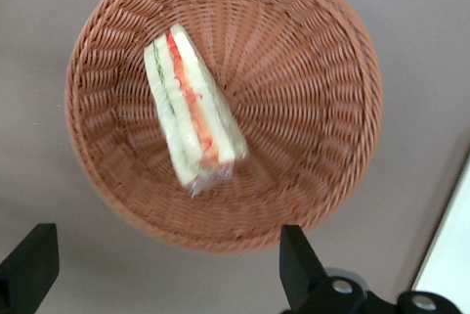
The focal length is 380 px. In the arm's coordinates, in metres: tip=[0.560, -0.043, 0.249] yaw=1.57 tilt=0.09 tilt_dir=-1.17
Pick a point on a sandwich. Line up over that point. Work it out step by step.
Sandwich: pixel (190, 112)
Where the gripper would land: (197, 142)
Gap right in the image ≈ -0.007 m
Gap up in the image ≈ 0.019 m
Image right, in the arm's axes = (cos(yaw), sin(yaw)) = (cos(1.57), sin(1.57)) = (0.001, 1.000)
Image up, in the arm's axes = (-sin(yaw), cos(yaw)) = (-1.000, 0.001)
Move = gap right · image right + gap up · image up = -0.007 · (0.001, 1.000) + 0.019 · (-1.000, 0.001) = (-0.019, -0.007) m
Goal = tip + move = (0.560, -0.043) + (-0.019, -0.007) = (0.541, -0.050) m
Distance to move = √((-0.019)² + (-0.007)²) = 0.02025 m
Lined up before moving (within 0.02 m)? 0.02025 ≥ 0.02, so no
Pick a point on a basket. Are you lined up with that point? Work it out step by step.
Basket: pixel (315, 55)
Where the gripper would land: (197, 142)
Gap right in the image ≈ 0.108 m
Gap up in the image ≈ 0.059 m
Image right, in the arm's axes = (cos(yaw), sin(yaw)) = (cos(1.57), sin(1.57)) = (0.001, 1.000)
Image up, in the arm's axes = (-sin(yaw), cos(yaw)) = (-1.000, 0.001)
Move = gap right · image right + gap up · image up = 0.108 · (0.001, 1.000) + 0.059 · (-1.000, 0.001) = (-0.059, 0.108) m
Goal = tip + move = (0.560, -0.043) + (-0.059, 0.108) = (0.501, 0.065) m
Distance to move = √((-0.059)² + 0.108²) = 0.123 m
Lined up (within 0.02 m)? 0.123 ≥ 0.02, so no
